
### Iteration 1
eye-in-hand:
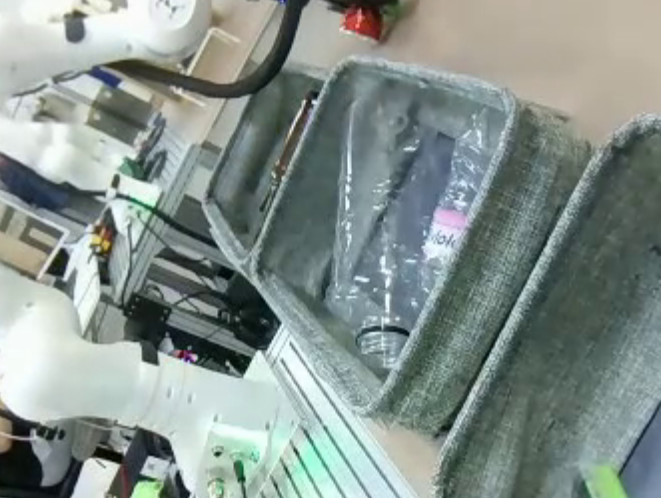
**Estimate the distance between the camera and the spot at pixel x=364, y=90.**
roughly 64.3 cm


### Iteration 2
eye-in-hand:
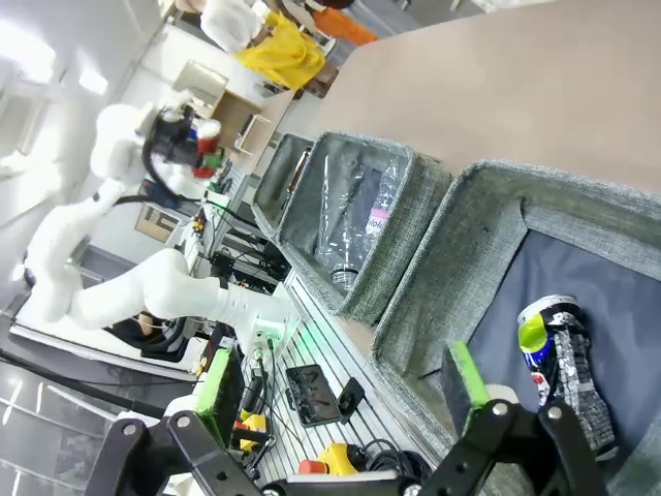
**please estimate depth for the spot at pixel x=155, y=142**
roughly 68.6 cm

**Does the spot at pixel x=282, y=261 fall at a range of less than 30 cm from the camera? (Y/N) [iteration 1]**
N

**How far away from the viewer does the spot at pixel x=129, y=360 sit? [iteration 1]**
roughly 95.8 cm

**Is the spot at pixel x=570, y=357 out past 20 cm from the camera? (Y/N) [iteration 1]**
Y

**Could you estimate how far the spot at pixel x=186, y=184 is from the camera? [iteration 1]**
roughly 244.2 cm

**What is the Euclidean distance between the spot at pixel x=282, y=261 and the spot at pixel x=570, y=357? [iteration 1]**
roughly 35.8 cm

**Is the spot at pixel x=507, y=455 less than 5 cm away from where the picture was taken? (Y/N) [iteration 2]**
N

